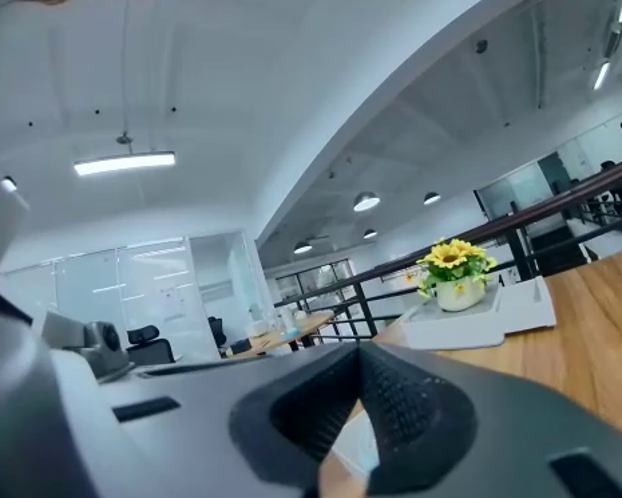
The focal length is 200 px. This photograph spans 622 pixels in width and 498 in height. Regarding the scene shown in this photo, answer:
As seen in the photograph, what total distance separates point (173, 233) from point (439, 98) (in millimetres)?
5272

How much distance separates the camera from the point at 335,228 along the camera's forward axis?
6440 millimetres

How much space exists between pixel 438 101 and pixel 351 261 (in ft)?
19.444

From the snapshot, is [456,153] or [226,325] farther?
[456,153]

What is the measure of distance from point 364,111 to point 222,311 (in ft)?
11.424

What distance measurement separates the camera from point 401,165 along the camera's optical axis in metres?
4.872

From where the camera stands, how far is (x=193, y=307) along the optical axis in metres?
2.769

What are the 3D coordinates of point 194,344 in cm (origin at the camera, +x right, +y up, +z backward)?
(-165.6, -130.8, -260.3)

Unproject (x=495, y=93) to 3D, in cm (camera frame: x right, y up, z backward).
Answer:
(373.6, 340.6, -245.5)

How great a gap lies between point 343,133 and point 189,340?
3.140 m

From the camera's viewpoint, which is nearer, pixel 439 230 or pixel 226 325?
pixel 226 325

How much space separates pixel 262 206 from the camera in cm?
311.1

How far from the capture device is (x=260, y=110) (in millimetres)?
2651

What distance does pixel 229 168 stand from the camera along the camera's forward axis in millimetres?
3484

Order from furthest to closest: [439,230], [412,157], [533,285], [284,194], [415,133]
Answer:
[439,230]
[412,157]
[415,133]
[284,194]
[533,285]

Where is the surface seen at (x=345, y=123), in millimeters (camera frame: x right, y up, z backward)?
(238, 983, -1408)

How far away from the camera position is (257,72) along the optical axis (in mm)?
2086

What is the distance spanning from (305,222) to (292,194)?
12.292 feet

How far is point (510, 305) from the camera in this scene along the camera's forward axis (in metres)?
0.362

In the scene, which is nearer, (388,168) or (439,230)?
(388,168)

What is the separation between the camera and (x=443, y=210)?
18.609 feet

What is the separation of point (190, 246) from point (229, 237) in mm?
643

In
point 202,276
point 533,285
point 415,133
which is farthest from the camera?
point 415,133
